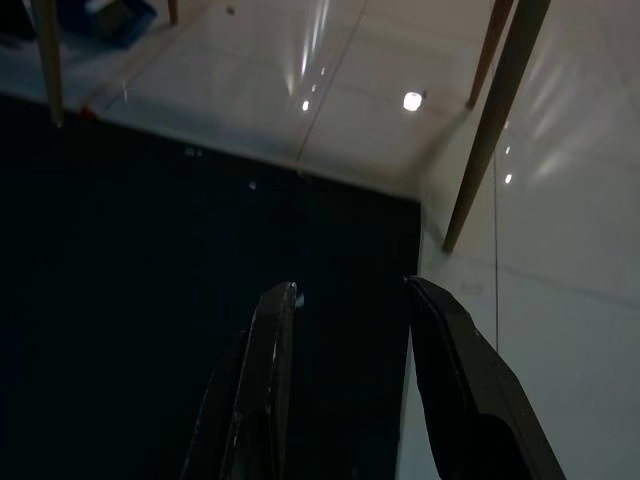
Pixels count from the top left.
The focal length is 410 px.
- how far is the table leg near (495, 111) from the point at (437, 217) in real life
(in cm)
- Straight line: 35.6 cm.
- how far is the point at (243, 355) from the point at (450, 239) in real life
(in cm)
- Straight line: 96.2 cm.
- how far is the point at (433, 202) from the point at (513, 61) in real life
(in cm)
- Straight line: 44.6 cm.
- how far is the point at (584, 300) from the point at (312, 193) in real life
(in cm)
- Straight line: 71.5 cm.
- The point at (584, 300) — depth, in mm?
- 989 mm.
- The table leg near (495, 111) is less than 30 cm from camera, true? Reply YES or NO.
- NO
